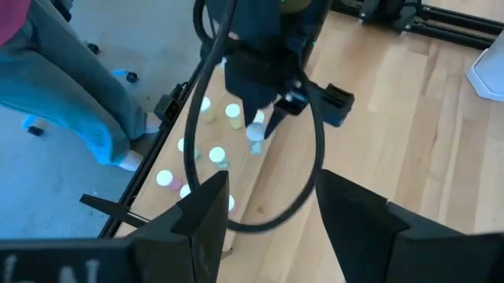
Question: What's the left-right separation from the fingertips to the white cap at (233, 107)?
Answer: 1.7 in left, approximately.

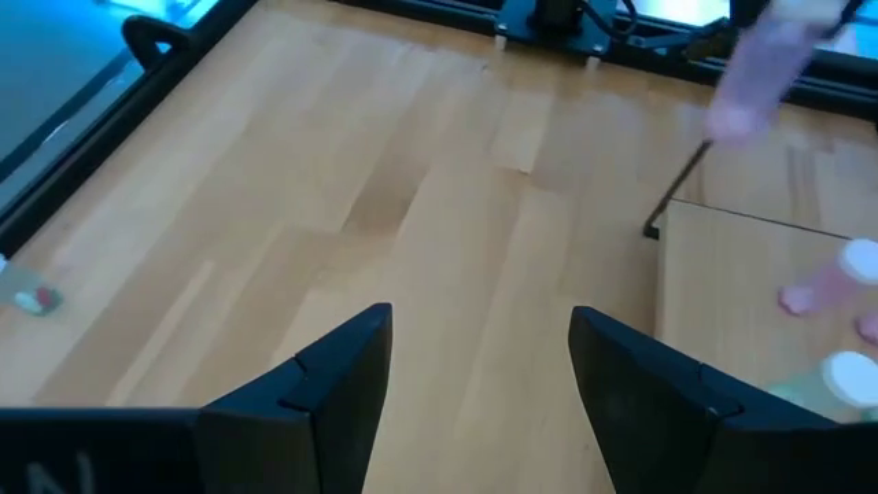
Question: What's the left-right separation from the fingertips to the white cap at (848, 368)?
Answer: 7.6 in right, approximately.

